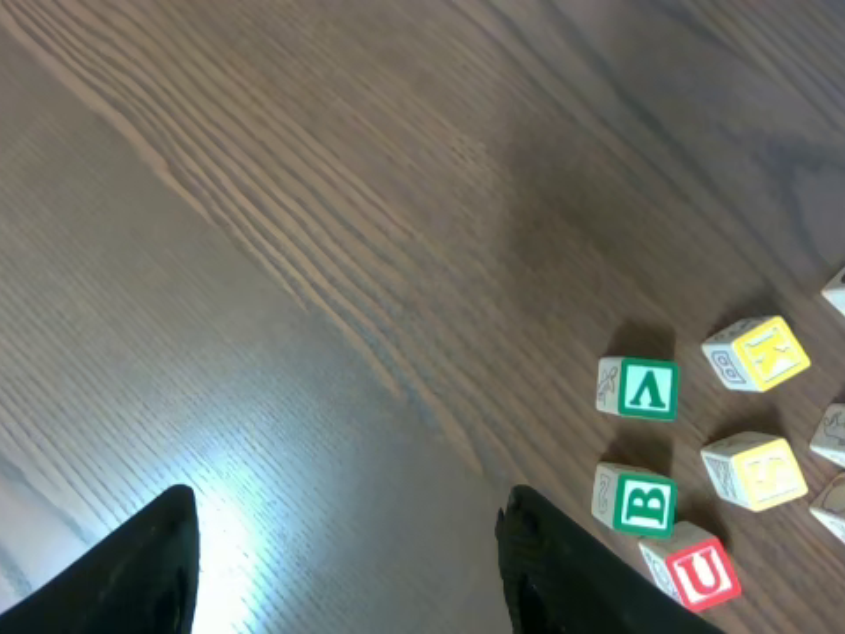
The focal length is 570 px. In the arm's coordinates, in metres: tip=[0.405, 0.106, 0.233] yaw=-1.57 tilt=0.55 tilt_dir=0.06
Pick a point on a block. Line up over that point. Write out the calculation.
Block: pixel (749, 460)
Going straight down, the gripper lands at: (356, 415)
Gap right in the image ≈ 0.201 m
Gap up in the image ≈ -0.017 m
Image right, in the arm's axes = (cos(yaw), sin(yaw)) = (cos(-1.57), sin(-1.57)) = (0.001, -1.000)
Image up, in the arm's axes = (-sin(yaw), cos(yaw)) = (1.000, 0.001)
Move = gap right · image right + gap up · image up = 0.201 · (0.001, -1.000) + (-0.017) · (1.000, 0.001) = (-0.017, -0.201) m
Target = tip + move = (0.405, 0.106) + (-0.017, -0.201) = (0.388, -0.095) m
Length of the move = √((-0.017)² + (-0.201)²) = 0.202 m
Lined up before moving (within 0.02 m)? 0.202 ≥ 0.02, so no
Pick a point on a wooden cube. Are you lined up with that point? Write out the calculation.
Wooden cube: pixel (639, 381)
Going straight down, the gripper lands at: (356, 415)
Gap right in the image ≈ 0.147 m
Gap up in the image ≈ 0.023 m
Image right, in the arm's axes = (cos(yaw), sin(yaw)) = (cos(-1.57), sin(-1.57)) = (0.001, -1.000)
Image up, in the arm's axes = (-sin(yaw), cos(yaw)) = (1.000, 0.001)
Move = gap right · image right + gap up · image up = 0.147 · (0.001, -1.000) + 0.023 · (1.000, 0.001) = (0.023, -0.147) m
Target = tip + move = (0.405, 0.106) + (0.023, -0.147) = (0.428, -0.041) m
Length of the move = √(0.023² + (-0.147)²) = 0.149 m
Lined up (within 0.02 m)? 0.149 ≥ 0.02, so no
